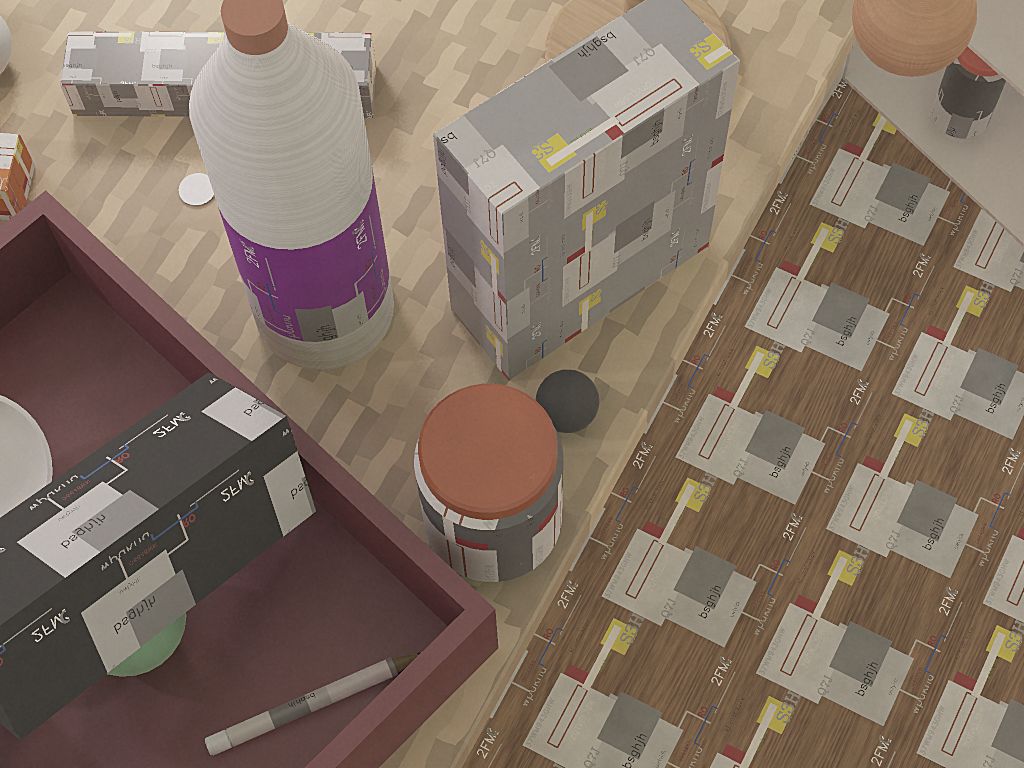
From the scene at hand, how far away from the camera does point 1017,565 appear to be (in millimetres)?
2054

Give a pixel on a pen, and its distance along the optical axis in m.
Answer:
[307,704], 1.024 m

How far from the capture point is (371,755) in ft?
3.245

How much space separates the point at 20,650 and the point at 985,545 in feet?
4.617

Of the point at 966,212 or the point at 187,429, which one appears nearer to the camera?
the point at 187,429

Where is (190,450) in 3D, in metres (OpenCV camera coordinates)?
(-0.171, 0.035, 0.963)

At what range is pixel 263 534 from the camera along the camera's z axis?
3.254 ft

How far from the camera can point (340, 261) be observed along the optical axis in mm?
1012

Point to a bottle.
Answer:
(294,186)

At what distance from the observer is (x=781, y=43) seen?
1.221 metres

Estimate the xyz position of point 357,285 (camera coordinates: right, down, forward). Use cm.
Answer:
(-8.9, -5.7, 104.9)

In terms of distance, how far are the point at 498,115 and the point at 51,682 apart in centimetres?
37.2

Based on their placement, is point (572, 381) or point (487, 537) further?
point (572, 381)

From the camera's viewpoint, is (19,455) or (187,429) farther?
(19,455)

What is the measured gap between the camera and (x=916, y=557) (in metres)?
2.060

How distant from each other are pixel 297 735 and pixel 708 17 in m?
0.544

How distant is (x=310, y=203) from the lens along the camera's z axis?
94.6 cm

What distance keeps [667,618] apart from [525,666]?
0.553 ft

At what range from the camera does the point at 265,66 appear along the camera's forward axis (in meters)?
0.877
